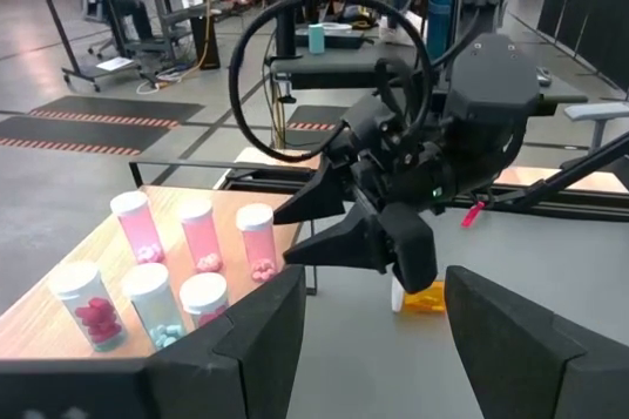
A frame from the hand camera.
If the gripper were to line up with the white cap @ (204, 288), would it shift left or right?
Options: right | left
left
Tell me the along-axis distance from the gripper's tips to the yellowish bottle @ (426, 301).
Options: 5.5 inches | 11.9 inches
11.9 inches
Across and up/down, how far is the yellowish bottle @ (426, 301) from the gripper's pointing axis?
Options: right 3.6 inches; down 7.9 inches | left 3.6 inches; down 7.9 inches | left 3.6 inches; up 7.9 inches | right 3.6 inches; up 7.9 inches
right 3.6 inches; down 7.9 inches
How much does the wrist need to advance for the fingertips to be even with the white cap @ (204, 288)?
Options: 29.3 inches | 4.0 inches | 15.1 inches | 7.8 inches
4.0 inches
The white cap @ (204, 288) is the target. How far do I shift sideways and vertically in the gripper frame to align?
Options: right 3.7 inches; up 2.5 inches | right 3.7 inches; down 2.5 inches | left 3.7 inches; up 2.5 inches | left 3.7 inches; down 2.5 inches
left 3.7 inches; down 2.5 inches
